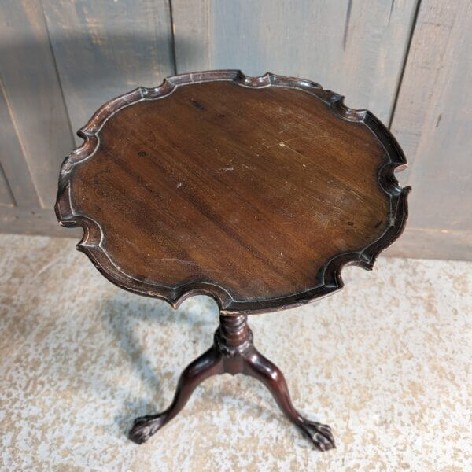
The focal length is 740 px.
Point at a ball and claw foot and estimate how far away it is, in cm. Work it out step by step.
Pixel: (318, 434)
Opposite edges: (303, 422), (335, 448)
Size in the image = √((335 − 303)² + (448 − 422)²) = 41 px
Actual size ≈ 7.4 cm
Depth = focal length × actual size / size in the image = 740 × 7.4 / 41 = 133.6 cm
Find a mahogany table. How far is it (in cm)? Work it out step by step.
Pixel: (232, 205)
Opposite edges: (59, 202), (405, 212)
Size in the image = √((405 − 59)² + (212 − 202)²) = 346 px
Actual size ≈ 51.6 cm
Depth = focal length × actual size / size in the image = 740 × 51.6 / 346 = 110.4 cm
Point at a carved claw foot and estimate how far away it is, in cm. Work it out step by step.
Pixel: (145, 428)
Opposite edges: (130, 439), (160, 417)
Size in the image = √((160 − 130)² + (439 − 417)²) = 37 px
Actual size ≈ 6.5 cm
Depth = focal length × actual size / size in the image = 740 × 6.5 / 37 = 130.0 cm
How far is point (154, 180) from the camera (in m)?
1.112
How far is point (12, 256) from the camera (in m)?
1.665
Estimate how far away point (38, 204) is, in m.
1.682
